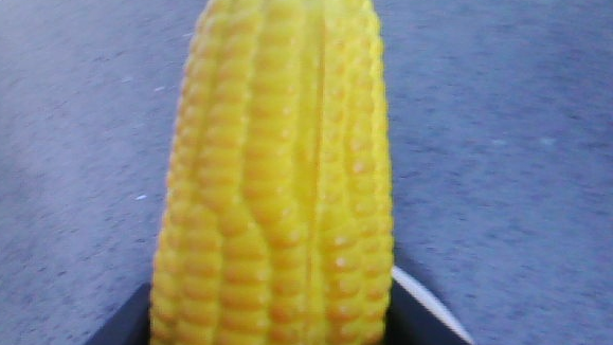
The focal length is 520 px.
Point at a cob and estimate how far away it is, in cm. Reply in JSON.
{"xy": [274, 225], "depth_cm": 8.5}
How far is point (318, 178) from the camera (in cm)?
8.7
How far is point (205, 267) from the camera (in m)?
0.087
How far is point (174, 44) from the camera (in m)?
0.352
